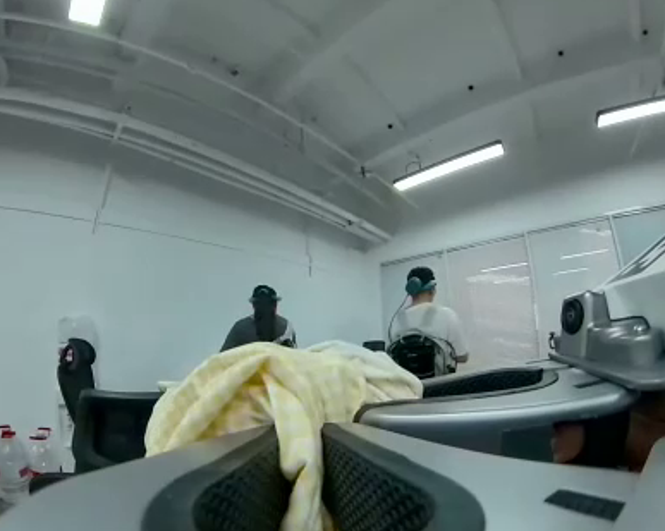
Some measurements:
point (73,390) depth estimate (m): 0.78
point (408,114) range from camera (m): 3.00
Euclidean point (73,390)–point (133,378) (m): 0.94
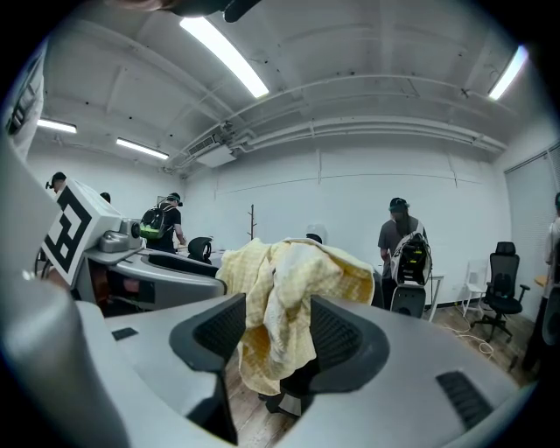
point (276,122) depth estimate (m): 2.20
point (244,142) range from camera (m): 2.06
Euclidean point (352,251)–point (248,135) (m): 2.61
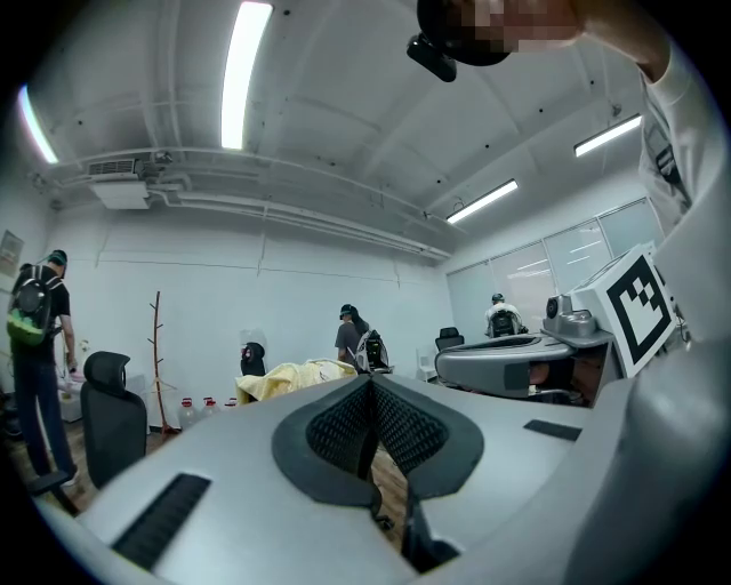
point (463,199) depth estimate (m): 3.00
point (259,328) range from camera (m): 1.92
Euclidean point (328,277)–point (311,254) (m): 0.44
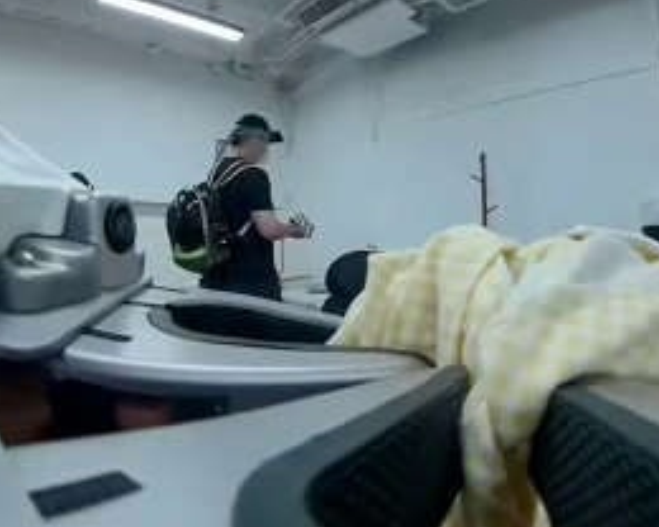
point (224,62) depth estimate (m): 3.75
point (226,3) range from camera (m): 3.18
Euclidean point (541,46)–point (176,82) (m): 3.68
